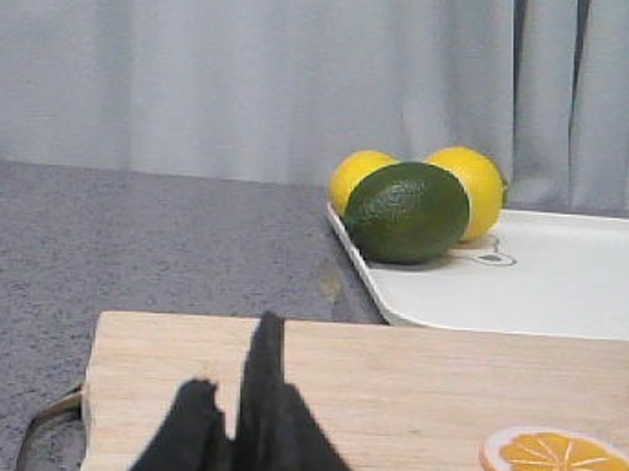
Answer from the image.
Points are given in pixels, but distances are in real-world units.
Distance from point (547, 308) to point (354, 160)? Tell me briefly.
approx 7.3 inches

For this image, is point (17, 328) less than 9 inches away from the camera? Write 1 for yes and 0 for no.
0

Tell me the distance from the viewpoint to point (547, 308). Answer in a sentence.
I'd say 21.1 inches.

Quick one: point (529, 404) or point (145, 165), which is farther out from the camera? Answer in a sentence.
I think point (145, 165).

